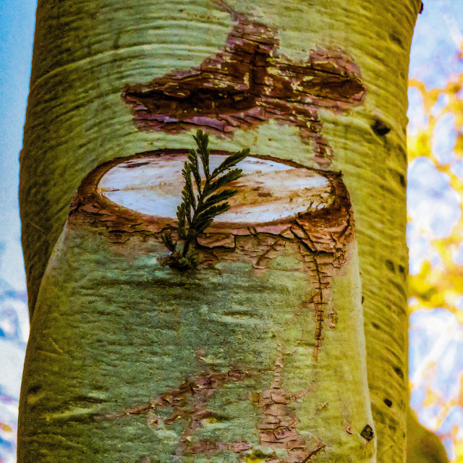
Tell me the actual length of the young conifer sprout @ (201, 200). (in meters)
0.063
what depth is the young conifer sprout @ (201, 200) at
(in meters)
0.374
